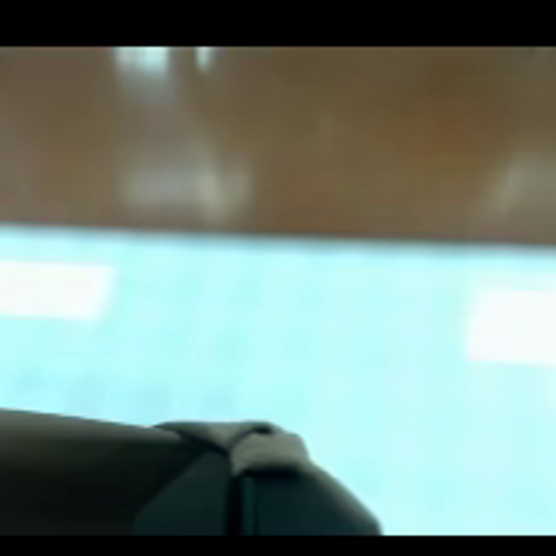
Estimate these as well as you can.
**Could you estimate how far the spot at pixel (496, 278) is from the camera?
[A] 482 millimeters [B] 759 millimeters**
[B] 759 millimeters

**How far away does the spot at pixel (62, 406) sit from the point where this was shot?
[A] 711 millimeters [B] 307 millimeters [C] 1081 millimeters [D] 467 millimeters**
[A] 711 millimeters

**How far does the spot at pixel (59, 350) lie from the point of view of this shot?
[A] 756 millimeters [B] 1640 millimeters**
[A] 756 millimeters

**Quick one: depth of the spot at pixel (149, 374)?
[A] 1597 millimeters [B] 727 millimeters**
[B] 727 millimeters

